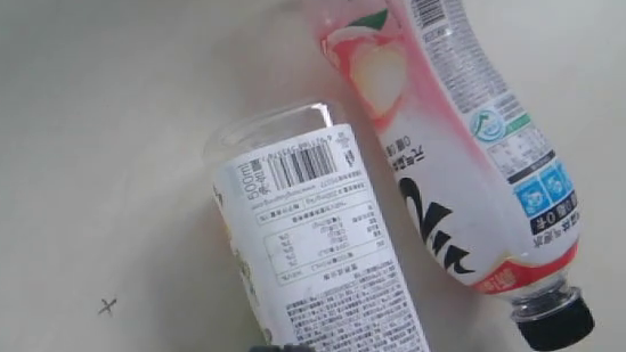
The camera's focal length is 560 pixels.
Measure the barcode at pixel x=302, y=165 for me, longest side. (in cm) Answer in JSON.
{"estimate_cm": 2.5}
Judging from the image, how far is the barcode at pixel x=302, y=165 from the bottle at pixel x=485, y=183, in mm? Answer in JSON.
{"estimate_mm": 75}
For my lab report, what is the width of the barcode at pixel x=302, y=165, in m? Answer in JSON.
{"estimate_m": 0.012}
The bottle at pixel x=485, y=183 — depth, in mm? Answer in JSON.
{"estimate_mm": 226}
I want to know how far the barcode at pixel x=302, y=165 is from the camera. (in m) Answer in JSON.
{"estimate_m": 0.215}
